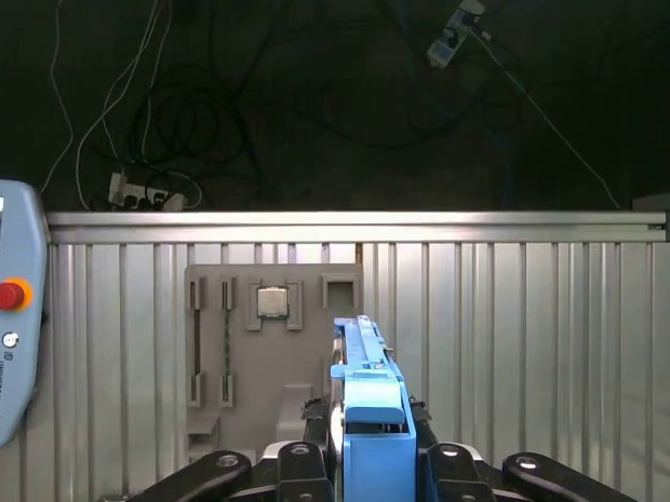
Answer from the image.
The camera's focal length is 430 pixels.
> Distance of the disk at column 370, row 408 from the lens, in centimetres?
Relative to the camera, the disk at column 370, row 408 sits at a depth of 12.4 centimetres.
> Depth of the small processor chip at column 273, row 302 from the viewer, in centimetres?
Seen from the camera, the small processor chip at column 273, row 302 lies at a depth of 48.4 centimetres.
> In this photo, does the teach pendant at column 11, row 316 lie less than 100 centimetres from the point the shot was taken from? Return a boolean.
true
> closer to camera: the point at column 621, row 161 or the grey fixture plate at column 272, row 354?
Comparing how far the point at column 621, row 161 and the grey fixture plate at column 272, row 354 are from the camera, the nearer is the grey fixture plate at column 272, row 354.
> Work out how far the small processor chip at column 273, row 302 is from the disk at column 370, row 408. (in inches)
A straight line from the small processor chip at column 273, row 302 to the disk at column 370, row 408 would be 14.5 inches long.
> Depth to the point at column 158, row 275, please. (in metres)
From the lens, the point at column 158, row 275 is about 0.502 metres away.
